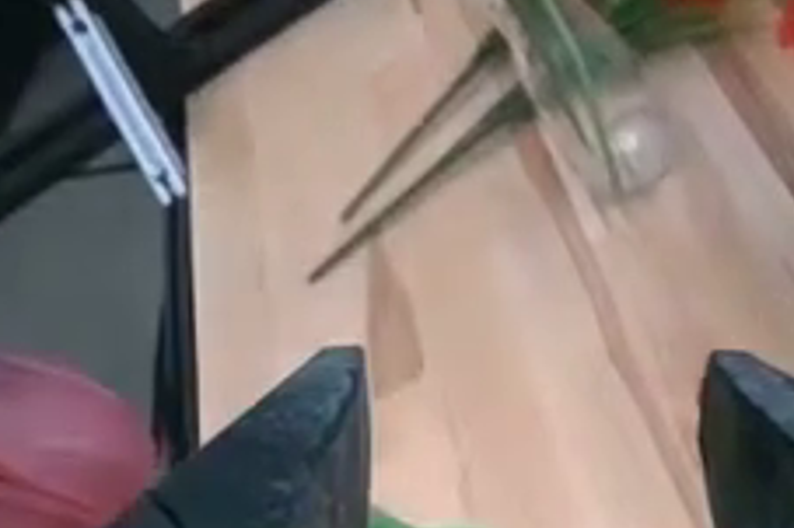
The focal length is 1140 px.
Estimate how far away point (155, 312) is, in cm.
69.9
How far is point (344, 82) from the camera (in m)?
0.723
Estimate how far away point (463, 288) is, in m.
0.549
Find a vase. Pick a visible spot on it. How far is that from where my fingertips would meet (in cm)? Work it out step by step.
Where the fingertips would meet: at (555, 387), depth ~ 10.9 cm
Vase: at (606, 127), depth ~ 50.8 cm
Ahead = object depth - fingertip depth = 50.8 - 10.9 = 39.9 cm
Right of the fingertips ~ 6.2 cm
Down from the fingertips ~ -4.9 cm
Total distance = sqrt(ahead**2 + right**2 + down**2) = sqrt(39.9**2 + 6.2**2 + (-4.9)**2) = 40.7 cm
